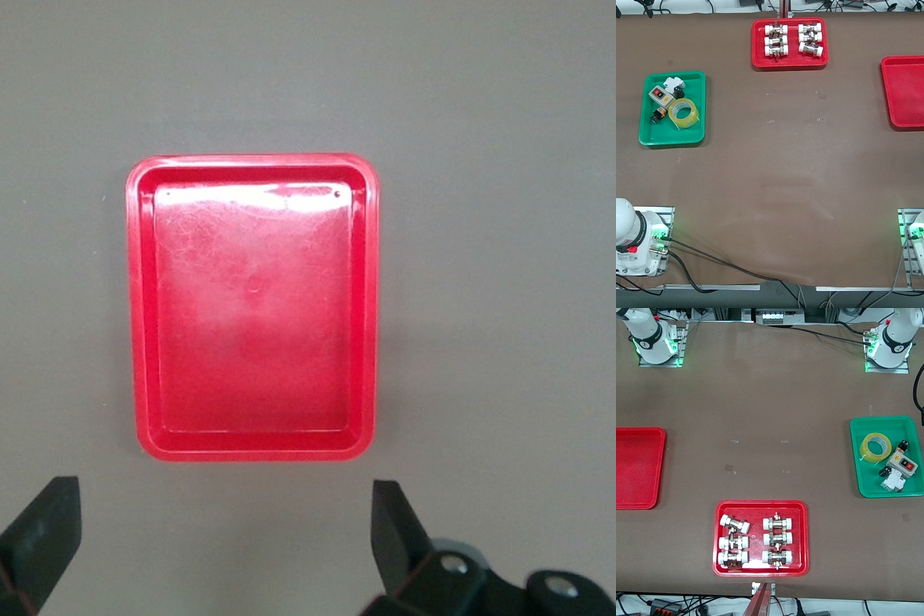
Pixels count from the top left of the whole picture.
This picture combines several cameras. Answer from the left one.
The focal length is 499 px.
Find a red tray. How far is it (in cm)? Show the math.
Location: (143, 321)
Endpoints: (251, 156), (257, 459)
Apparent span = sqrt((257 - 251)**2 + (459 - 156)**2) = 303 px
Physical span ~ 33.0 cm
Distance from the camera = focal length * physical span / apparent span = 499 * 33.0 / 303 = 54.3 cm
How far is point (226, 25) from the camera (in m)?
0.525
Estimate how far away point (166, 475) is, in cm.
58.9
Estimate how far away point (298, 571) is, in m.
0.604
